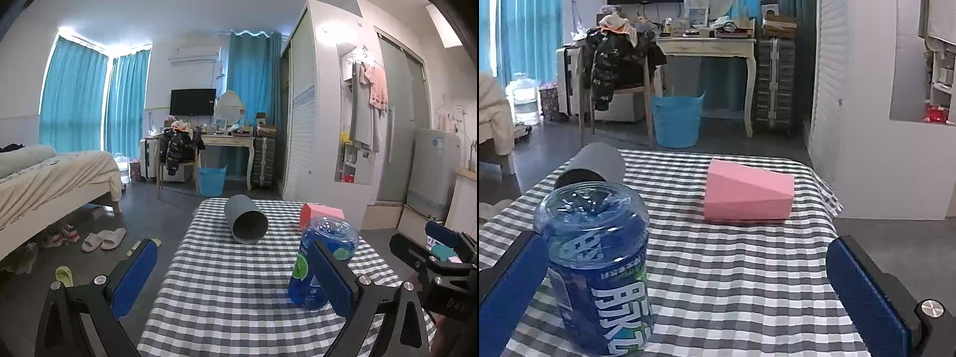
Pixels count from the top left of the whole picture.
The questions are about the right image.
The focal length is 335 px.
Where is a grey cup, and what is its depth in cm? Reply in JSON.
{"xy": [597, 166], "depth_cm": 36.4}
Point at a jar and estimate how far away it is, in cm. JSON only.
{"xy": [600, 270], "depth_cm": 16.8}
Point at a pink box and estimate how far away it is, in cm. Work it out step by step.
Location: (746, 192)
Edges: (704, 189), (792, 201)
Size in the image = √((792 − 704)² + (201 − 189)²) = 89 px
Actual size ≈ 9.6 cm
Distance from the camera = focal length × actual size / size in the image = 335 × 9.6 / 89 = 36.1 cm
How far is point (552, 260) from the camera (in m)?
0.166
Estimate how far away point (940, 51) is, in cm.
99.0
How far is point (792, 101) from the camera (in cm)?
233.7
